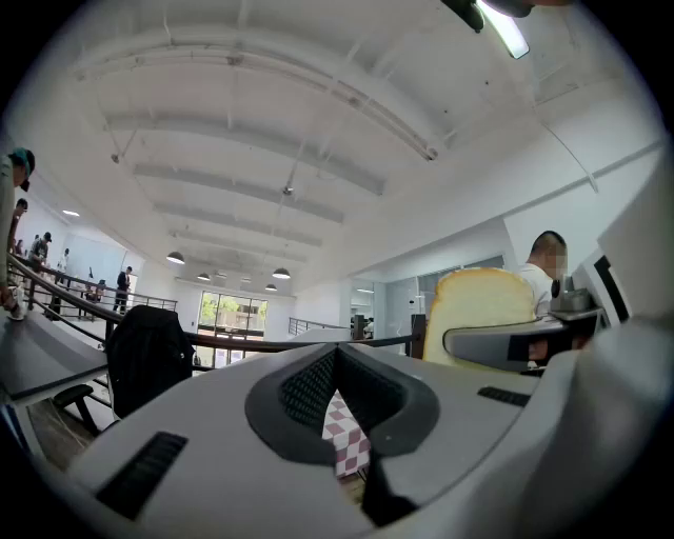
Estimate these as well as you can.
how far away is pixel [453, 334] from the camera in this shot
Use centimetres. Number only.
12.3
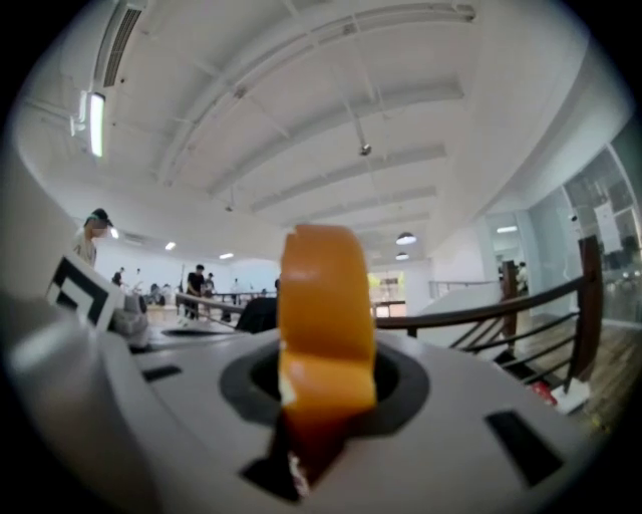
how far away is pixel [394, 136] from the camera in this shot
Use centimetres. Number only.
212.8
